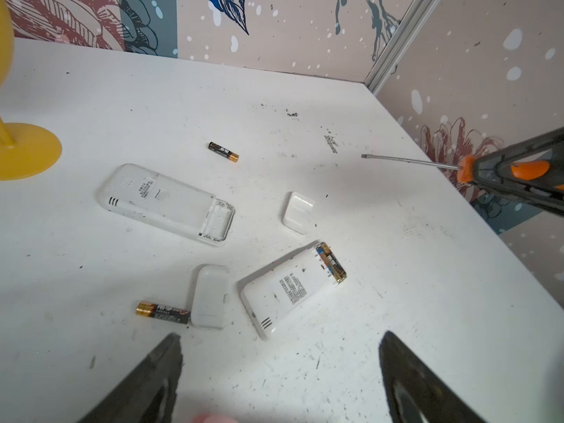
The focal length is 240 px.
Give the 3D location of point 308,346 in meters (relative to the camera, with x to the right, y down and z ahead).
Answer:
(0.026, 0.126, 0.241)

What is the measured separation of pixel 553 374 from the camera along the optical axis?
34.3cm

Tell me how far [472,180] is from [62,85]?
46.1 centimetres

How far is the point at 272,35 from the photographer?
1.684 feet

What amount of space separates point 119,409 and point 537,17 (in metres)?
0.755

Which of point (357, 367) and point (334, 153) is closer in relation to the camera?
point (357, 367)

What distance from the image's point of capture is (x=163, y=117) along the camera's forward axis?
33.5 centimetres

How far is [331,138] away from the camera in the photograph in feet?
1.542

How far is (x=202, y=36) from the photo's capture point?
452 millimetres

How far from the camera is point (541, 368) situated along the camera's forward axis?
34.1 cm

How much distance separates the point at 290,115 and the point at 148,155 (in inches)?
10.67

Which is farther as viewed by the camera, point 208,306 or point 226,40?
point 226,40

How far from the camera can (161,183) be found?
10.21 inches

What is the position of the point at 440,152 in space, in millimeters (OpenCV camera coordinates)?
(417, -145, 628)

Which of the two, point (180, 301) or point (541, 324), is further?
point (541, 324)

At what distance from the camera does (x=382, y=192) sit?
0.431 meters

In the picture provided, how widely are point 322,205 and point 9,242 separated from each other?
1.087 feet

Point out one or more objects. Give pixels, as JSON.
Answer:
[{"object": "screwdriver", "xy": [407, 161]}]
